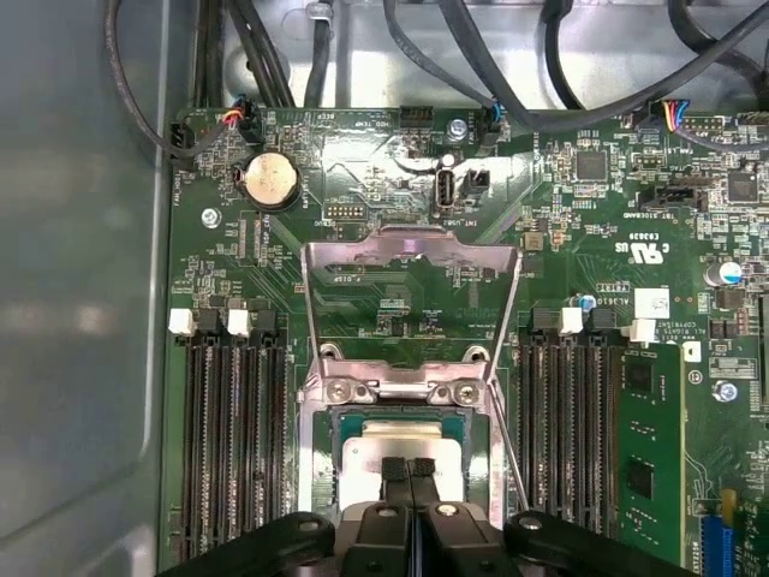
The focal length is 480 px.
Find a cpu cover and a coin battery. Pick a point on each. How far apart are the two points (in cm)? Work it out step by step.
Cpu cover: pixel (410, 249), depth ~ 17.0 cm
Coin battery: pixel (270, 180), depth ~ 17.8 cm
Offset in the image plane ~ 5.8 cm
Depth offset = 17.8 - 17.0 = 0.8 cm
Distance = sqrt(offset in the image plane**2 + depth offset**2) = sqrt(5.8**2 + 0.8**2) = 5.9 cm
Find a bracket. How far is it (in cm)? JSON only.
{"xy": [403, 388], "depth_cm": 17.3}
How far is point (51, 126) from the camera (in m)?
0.12
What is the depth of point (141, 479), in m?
0.17
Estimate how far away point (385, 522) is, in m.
0.11
